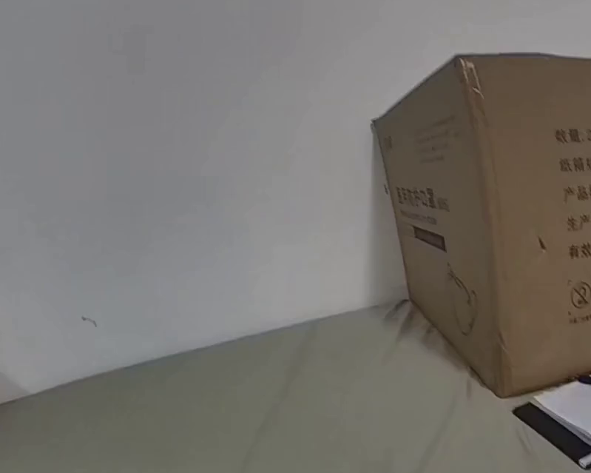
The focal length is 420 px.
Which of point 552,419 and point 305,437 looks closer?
point 552,419

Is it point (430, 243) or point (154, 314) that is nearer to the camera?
point (430, 243)

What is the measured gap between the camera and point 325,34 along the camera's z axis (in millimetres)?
1086

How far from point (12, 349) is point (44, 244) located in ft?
1.25

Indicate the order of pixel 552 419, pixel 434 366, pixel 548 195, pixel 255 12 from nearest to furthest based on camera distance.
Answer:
pixel 552 419 → pixel 548 195 → pixel 434 366 → pixel 255 12

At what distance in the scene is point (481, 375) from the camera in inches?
25.19

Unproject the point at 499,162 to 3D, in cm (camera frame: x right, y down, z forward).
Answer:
(26.6, -11.2, 52.6)

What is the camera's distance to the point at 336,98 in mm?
1109

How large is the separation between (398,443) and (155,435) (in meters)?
0.45

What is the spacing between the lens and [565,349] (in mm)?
549

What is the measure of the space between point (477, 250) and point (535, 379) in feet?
0.72

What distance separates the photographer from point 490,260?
1.826 ft

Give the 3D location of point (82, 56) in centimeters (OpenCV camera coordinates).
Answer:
(-58.7, -55.4, 107.5)

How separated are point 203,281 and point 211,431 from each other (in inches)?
21.71

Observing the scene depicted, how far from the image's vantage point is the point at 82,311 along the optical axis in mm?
1148

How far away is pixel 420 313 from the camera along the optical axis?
1010 millimetres

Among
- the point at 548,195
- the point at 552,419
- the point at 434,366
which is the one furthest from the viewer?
the point at 434,366

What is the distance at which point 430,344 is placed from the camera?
0.81 metres

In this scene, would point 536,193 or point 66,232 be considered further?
point 66,232

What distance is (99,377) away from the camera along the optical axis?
110.9 centimetres

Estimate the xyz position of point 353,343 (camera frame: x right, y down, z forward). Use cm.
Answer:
(12.9, 23.4, 90.4)

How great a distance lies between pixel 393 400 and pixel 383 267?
566 millimetres

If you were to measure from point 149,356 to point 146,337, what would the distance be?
0.06m
